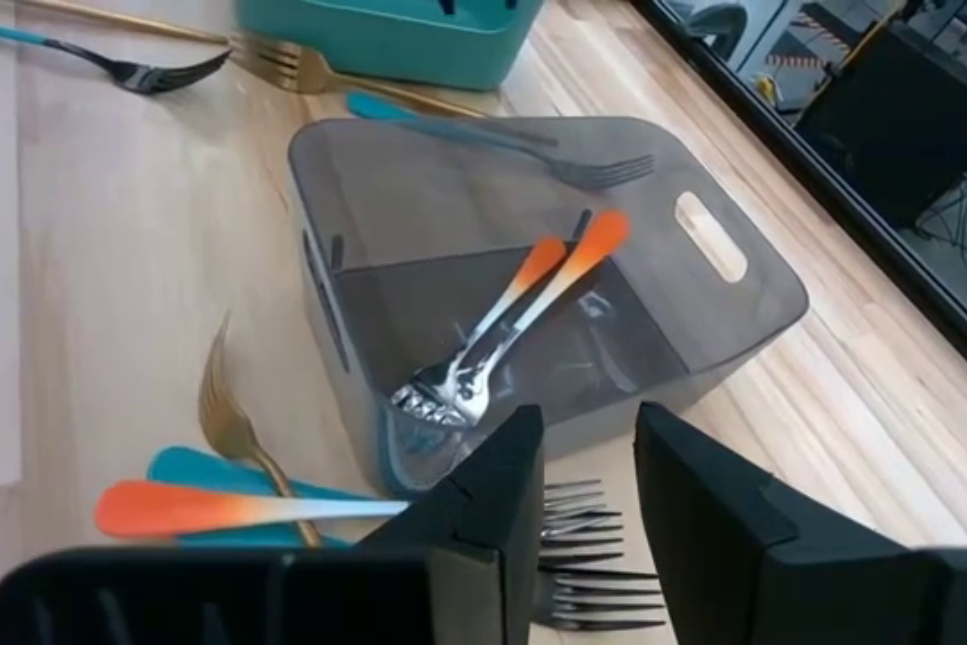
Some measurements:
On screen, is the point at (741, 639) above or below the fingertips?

below

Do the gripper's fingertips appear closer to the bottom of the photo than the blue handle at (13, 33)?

yes

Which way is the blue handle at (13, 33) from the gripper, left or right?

left

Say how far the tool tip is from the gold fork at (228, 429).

6.6 inches

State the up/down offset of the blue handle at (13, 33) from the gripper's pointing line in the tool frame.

3.6 inches up

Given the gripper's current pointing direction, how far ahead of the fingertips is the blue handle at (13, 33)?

9.6 inches

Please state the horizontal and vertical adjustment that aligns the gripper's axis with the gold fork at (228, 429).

5.0 inches left / 2.2 inches down

